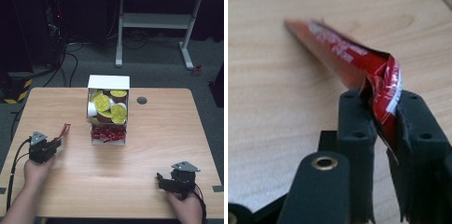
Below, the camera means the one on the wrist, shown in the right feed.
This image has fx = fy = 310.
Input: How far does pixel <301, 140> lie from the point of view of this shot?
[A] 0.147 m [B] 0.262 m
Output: A
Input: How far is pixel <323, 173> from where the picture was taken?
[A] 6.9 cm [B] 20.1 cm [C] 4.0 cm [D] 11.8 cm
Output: A
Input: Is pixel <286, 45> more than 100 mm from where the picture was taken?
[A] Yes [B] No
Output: A
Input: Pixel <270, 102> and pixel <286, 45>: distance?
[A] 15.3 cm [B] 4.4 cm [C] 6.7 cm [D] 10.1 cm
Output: B
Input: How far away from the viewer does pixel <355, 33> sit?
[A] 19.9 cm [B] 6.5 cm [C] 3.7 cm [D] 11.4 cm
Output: A
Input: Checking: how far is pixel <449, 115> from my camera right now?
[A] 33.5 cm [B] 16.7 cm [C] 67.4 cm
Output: B
